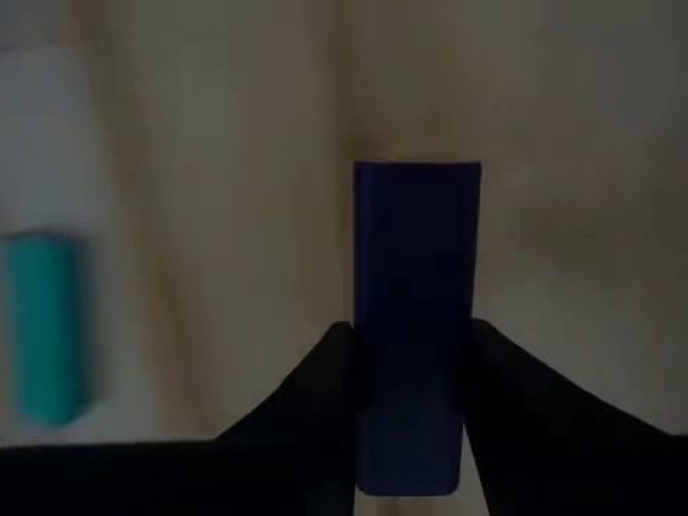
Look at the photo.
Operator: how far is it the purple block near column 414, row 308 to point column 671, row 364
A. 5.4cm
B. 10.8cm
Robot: B. 10.8cm
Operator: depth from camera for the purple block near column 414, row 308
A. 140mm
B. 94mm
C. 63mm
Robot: B. 94mm
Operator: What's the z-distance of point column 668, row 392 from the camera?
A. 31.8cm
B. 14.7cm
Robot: B. 14.7cm
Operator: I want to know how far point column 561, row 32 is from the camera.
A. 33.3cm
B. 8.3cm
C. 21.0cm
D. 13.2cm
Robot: D. 13.2cm
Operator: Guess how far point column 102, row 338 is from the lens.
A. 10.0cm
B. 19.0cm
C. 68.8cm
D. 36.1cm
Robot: B. 19.0cm
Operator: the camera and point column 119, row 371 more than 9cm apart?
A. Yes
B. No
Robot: A. Yes
